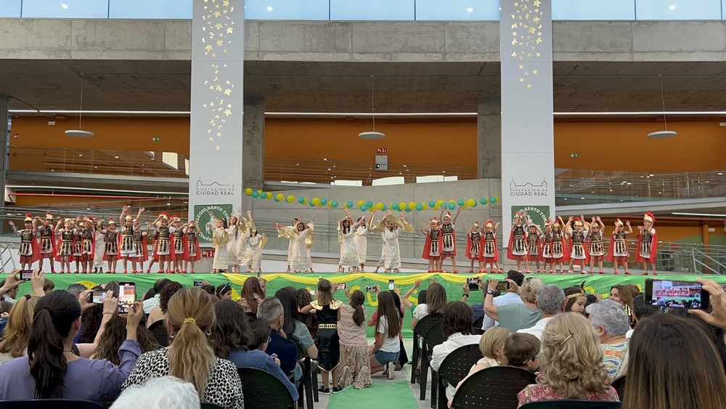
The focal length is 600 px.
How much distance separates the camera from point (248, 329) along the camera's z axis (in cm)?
307

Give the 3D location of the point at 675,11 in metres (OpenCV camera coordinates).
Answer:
(8.10, -4.99, 15.52)

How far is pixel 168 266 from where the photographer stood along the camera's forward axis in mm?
13398

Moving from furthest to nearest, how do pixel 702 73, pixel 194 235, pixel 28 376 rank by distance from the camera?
pixel 702 73 → pixel 194 235 → pixel 28 376

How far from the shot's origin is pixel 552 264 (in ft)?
44.9

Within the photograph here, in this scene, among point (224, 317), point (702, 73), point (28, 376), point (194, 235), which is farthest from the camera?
point (702, 73)

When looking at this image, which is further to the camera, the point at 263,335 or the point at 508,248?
the point at 508,248

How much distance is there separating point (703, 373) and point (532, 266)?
15.1 m

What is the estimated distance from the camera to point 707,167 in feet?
75.3

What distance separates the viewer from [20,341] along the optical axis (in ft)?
9.18

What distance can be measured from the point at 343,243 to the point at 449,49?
19.2 feet

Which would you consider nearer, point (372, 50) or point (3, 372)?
point (3, 372)

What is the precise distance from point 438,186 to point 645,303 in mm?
16227

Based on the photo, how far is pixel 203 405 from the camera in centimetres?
230

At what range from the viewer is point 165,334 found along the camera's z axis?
4.07 meters

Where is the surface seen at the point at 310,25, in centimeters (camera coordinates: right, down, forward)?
(-137, -466, 1563)

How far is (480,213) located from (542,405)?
1590cm

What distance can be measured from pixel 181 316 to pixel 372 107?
17.6 metres

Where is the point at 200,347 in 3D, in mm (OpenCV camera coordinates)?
(-636, 558, 2338)

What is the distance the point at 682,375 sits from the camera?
51.7 inches

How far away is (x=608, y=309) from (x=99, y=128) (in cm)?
2403

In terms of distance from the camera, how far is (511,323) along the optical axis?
4.39 metres

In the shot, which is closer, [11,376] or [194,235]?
[11,376]
